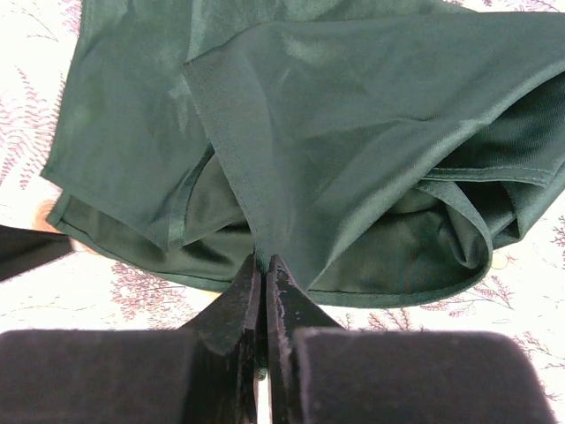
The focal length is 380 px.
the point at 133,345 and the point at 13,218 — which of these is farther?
the point at 13,218

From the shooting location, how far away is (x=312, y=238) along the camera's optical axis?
8.13 inches

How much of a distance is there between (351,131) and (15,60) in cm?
26.4

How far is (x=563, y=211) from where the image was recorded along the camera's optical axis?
23.1 cm

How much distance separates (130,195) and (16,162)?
0.106 m

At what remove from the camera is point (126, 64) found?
0.882ft

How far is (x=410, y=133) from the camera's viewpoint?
20.8 cm

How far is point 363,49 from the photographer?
22.1 cm

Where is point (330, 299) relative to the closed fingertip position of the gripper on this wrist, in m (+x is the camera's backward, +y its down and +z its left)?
(-0.077, 0.032, -0.035)

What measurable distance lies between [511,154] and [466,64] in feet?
0.179

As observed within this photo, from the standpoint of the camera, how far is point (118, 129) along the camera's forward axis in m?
0.274

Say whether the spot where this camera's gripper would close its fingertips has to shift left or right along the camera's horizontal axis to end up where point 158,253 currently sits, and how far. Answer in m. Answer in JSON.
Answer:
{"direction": "left", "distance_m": 0.081}

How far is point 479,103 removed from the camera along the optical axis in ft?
0.646

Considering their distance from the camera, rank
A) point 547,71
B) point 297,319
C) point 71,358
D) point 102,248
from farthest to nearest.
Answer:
point 102,248, point 547,71, point 297,319, point 71,358

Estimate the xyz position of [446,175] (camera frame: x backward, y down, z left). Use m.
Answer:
(-0.198, -0.019, -0.083)

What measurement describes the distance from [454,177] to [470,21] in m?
0.086

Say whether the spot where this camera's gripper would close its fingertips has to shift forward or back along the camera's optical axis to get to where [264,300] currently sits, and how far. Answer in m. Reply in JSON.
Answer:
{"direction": "back", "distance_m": 0.050}

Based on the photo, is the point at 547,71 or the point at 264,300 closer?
the point at 264,300

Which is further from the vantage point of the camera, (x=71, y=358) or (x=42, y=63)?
(x=42, y=63)

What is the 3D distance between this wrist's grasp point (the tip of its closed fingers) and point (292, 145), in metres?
0.095

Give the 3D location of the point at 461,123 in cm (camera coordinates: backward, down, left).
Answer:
(-19.7, -4.5, -9.1)

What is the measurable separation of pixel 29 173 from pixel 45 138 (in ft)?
0.103

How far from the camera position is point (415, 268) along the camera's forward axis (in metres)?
0.221

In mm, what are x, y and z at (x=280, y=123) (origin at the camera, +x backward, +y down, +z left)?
(-226, -52, 2)

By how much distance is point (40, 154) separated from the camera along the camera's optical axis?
0.943 ft

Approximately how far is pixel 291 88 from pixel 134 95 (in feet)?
0.392

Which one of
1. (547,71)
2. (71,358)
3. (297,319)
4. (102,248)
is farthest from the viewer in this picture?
(102,248)
